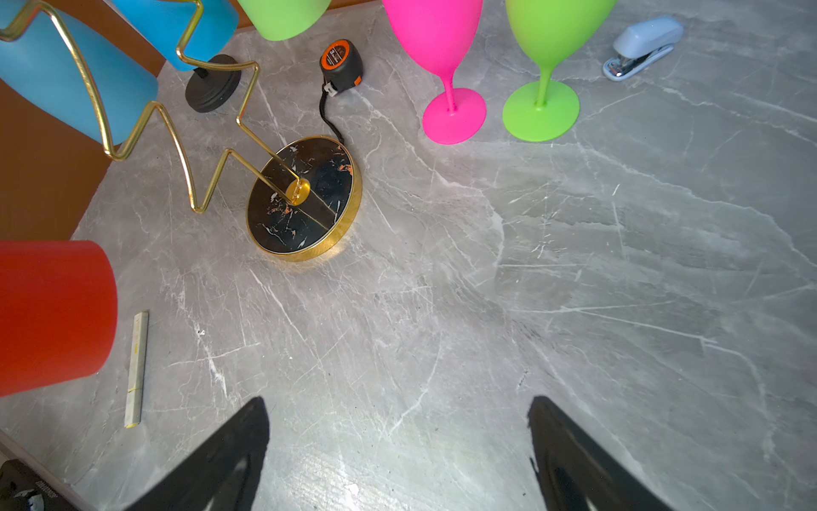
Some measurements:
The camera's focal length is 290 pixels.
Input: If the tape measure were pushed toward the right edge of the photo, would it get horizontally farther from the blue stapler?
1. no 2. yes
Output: 1.
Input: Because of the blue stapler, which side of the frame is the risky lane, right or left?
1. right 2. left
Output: 1.
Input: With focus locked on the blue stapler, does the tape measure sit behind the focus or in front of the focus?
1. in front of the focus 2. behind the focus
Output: 2.
